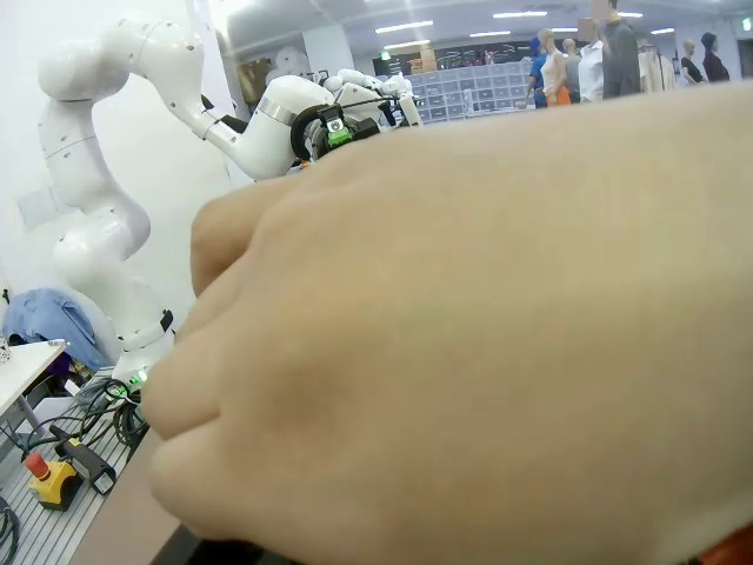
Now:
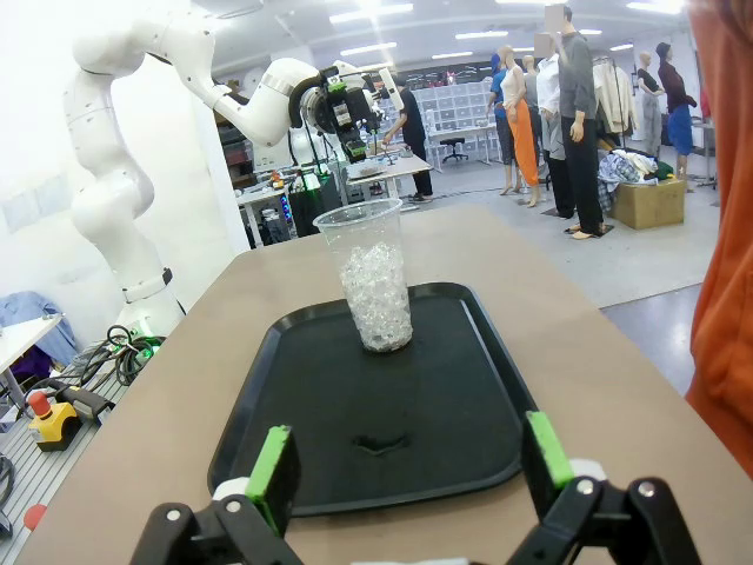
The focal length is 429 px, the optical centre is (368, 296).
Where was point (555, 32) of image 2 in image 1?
[599, 19]
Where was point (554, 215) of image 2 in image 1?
hidden
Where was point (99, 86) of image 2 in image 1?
[76, 114]
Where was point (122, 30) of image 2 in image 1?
[93, 50]
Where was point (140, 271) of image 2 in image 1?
[135, 319]
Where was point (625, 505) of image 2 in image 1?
on the gripper
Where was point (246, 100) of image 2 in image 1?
[243, 127]
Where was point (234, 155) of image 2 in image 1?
hidden
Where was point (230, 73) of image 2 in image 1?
[260, 52]
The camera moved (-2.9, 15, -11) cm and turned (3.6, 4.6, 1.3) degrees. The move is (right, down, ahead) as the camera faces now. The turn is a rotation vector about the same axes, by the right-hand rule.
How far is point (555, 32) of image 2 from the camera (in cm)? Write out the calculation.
In image 1: (599, 19)
Lens distortion: too large to triangulate
Estimated depth: about 242.7 cm
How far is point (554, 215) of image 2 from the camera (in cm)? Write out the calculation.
In image 1: hidden, so can't triangulate
Estimated depth: about 357.3 cm
